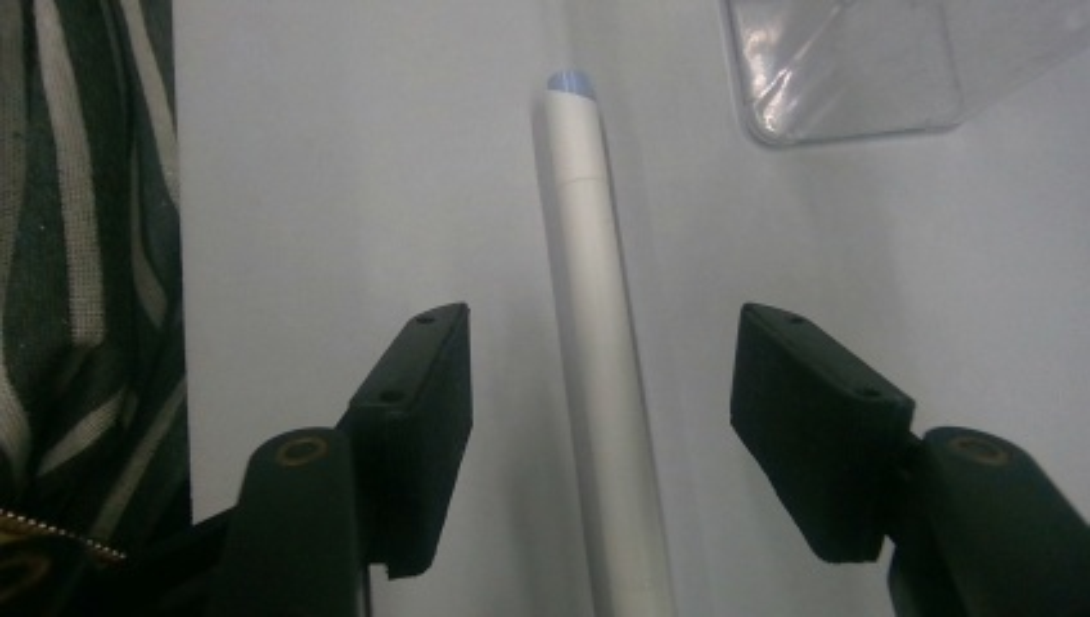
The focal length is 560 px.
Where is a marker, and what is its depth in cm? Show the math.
Position in the image: (597, 348)
Endpoints: (564, 351), (633, 341)
Size in the image = √((633 − 564)² + (351 − 341)²) = 70 px
Physical size ≈ 1.7 cm
Distance from the camera = focal length × physical size ÷ size in the image = 560 × 1.7 ÷ 70 = 13.6 cm
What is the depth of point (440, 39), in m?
0.15
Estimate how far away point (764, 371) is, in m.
0.09
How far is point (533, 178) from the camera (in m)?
0.14
